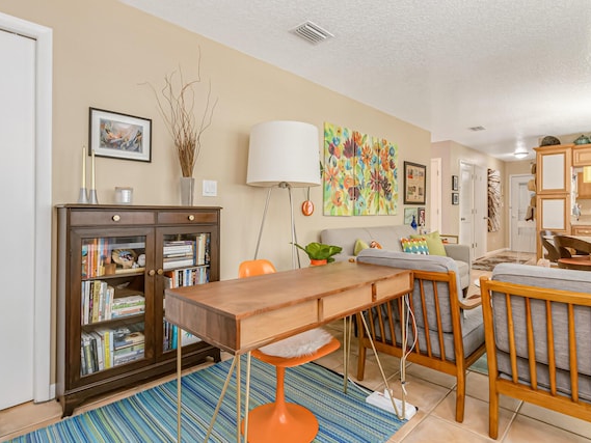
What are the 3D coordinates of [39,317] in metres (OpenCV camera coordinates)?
(-1.48, 0.56, 1.99)

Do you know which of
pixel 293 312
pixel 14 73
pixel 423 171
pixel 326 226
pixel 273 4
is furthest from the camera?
pixel 423 171

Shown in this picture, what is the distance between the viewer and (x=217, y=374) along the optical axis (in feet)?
7.62

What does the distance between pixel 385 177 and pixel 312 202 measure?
5.02ft

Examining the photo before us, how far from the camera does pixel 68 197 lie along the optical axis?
206 cm

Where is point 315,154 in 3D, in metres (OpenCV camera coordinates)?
(0.15, -0.52, 2.64)

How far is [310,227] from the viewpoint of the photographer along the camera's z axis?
3.61 meters

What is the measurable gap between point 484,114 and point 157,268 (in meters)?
4.68

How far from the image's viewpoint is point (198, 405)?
1.95m

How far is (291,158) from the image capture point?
98.4 inches

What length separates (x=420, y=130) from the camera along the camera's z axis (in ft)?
17.7

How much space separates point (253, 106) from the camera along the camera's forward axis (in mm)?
3069

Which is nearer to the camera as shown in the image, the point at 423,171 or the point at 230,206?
the point at 230,206

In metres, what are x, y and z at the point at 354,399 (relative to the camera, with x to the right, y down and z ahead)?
(0.35, 1.04, 1.99)

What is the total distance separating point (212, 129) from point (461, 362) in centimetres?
236

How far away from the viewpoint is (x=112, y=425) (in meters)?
1.74

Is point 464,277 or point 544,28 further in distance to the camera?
point 464,277

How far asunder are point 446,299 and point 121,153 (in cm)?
219

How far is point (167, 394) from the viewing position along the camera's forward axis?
2042 millimetres

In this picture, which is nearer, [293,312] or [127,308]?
[293,312]

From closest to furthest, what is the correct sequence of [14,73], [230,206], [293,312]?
[293,312] → [14,73] → [230,206]

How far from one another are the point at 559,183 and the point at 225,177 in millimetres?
5758

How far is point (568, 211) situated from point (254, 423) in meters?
6.20
